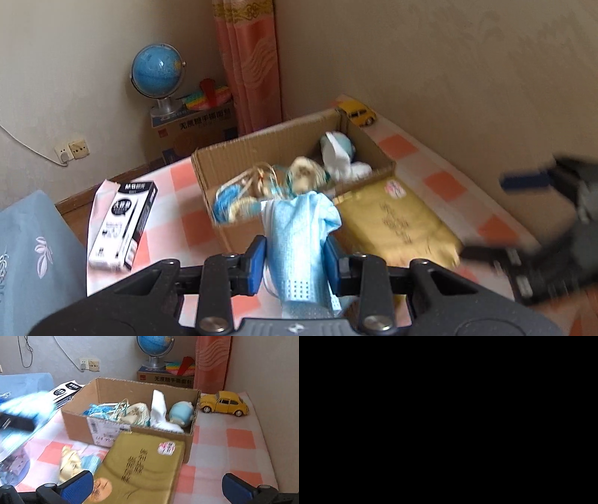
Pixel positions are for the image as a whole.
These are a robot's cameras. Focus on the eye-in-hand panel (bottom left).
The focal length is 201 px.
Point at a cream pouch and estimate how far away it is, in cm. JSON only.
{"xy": [70, 463], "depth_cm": 24.8}
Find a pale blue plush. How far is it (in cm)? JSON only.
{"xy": [181, 412], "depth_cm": 35.6}
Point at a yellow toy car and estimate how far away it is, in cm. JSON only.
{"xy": [225, 403], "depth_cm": 42.7}
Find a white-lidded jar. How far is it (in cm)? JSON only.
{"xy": [1, 458], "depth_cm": 23.3}
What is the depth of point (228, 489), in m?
0.121
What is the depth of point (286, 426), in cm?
28.6
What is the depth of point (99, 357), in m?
1.339
